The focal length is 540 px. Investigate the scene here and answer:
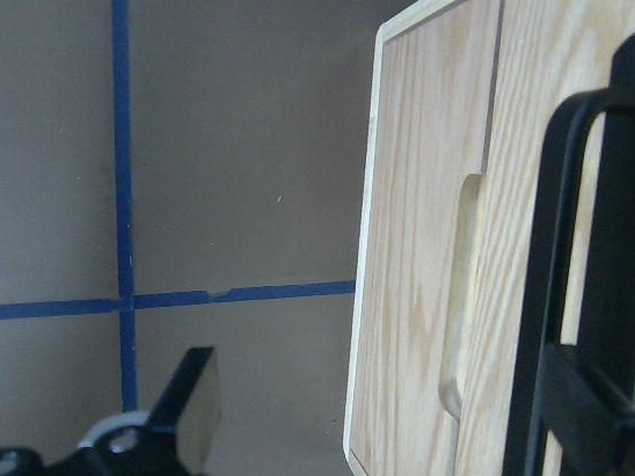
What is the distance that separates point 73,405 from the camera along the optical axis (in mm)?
378

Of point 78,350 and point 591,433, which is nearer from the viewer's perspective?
point 591,433

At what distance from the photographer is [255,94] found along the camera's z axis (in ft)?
1.246

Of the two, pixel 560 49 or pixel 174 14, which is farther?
pixel 174 14

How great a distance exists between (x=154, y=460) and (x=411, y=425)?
0.795 ft

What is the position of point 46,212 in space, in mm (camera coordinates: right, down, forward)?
(-175, -17, 357)

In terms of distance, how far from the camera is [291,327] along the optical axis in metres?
0.410

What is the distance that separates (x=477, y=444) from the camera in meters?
0.246

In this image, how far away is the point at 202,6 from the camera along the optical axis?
1.191 ft

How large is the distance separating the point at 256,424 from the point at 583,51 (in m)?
0.337

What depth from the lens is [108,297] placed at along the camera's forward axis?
14.73 inches

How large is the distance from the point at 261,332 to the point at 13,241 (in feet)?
0.573

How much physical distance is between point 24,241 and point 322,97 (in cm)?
22.1

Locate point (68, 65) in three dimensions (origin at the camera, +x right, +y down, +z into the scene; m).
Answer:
(-0.157, -0.110, 0.349)

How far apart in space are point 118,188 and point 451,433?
257 mm

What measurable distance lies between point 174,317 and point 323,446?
0.518ft

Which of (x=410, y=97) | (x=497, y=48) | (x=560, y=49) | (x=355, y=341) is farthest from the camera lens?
(x=355, y=341)

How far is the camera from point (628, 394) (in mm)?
150

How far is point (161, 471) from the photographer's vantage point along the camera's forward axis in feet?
0.304

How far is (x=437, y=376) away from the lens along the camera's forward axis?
0.942ft

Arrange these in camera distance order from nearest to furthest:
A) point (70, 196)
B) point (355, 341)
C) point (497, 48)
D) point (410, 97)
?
point (497, 48) < point (410, 97) < point (70, 196) < point (355, 341)

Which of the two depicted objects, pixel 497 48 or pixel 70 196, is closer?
pixel 497 48

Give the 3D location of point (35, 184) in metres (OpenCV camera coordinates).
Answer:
(-0.180, -0.034, 0.354)
